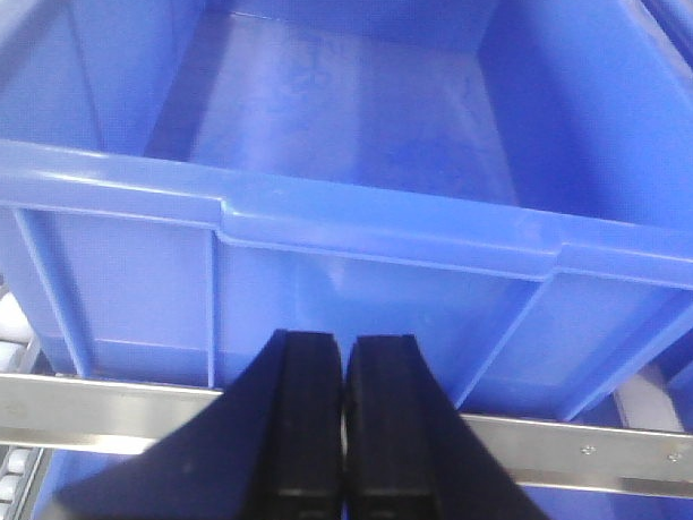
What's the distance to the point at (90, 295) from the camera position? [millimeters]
249 mm
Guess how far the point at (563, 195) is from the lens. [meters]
0.412 m
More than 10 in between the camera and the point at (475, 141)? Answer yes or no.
yes
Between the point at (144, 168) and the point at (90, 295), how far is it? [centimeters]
8.6 cm
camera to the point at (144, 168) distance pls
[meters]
0.192 m
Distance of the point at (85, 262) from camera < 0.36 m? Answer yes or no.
yes
